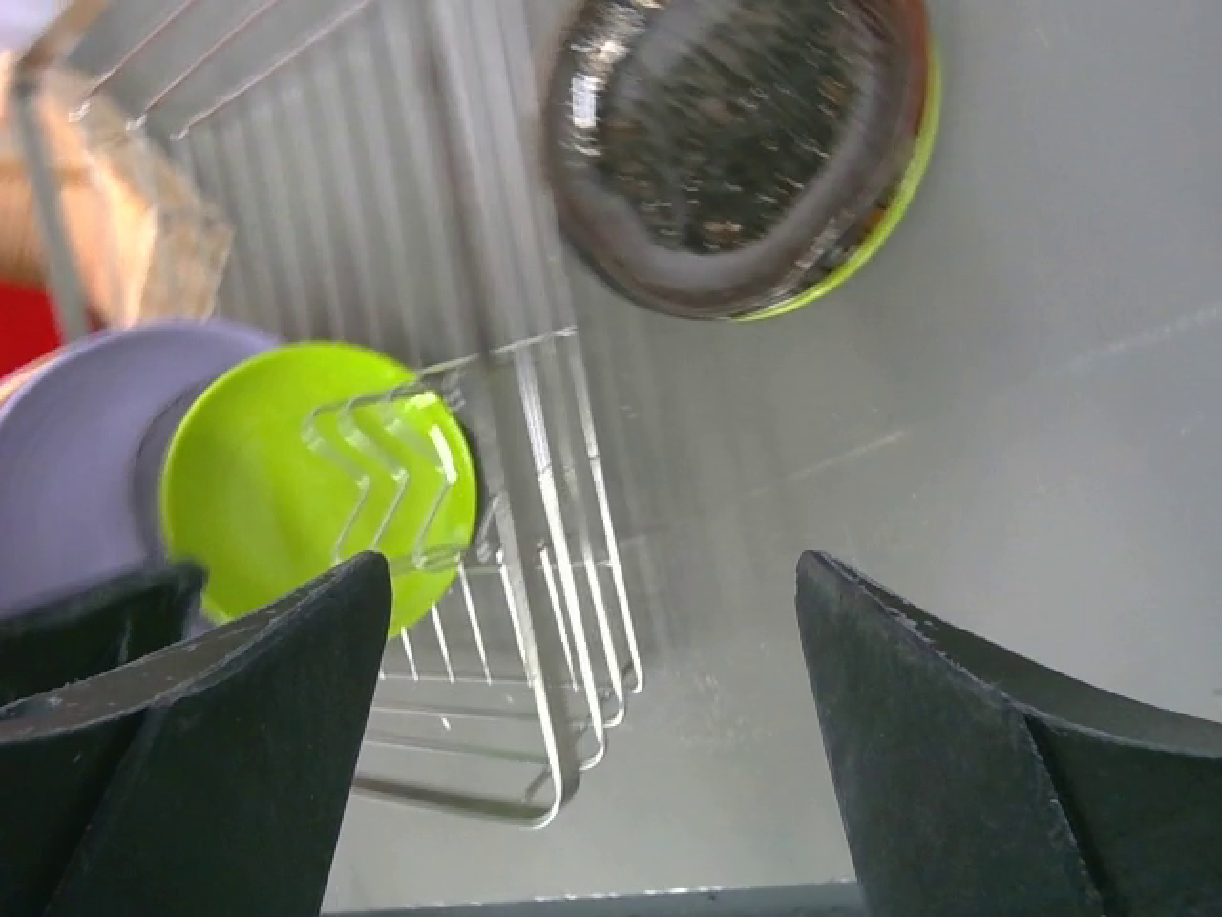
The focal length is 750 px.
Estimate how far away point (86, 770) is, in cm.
6.1
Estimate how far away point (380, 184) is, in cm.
42.4
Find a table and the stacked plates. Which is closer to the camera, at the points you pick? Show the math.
Table: at (1070, 287), depth ≈ 25.8 cm
Stacked plates: at (736, 144), depth ≈ 28.7 cm
Depths: 25.8 < 28.7
Closer to the camera: table
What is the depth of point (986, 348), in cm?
27.5
